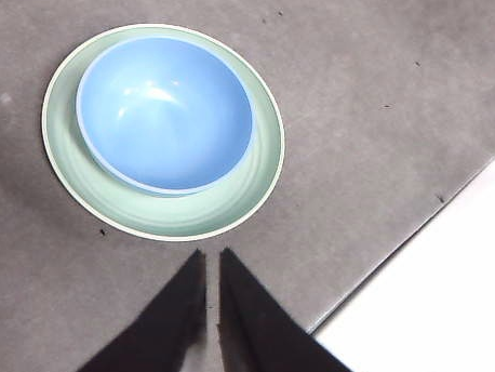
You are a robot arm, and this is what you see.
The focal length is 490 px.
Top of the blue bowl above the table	0.04 m
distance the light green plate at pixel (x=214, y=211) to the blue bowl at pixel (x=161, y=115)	0.10 m
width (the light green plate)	0.20 m
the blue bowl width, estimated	0.14 m
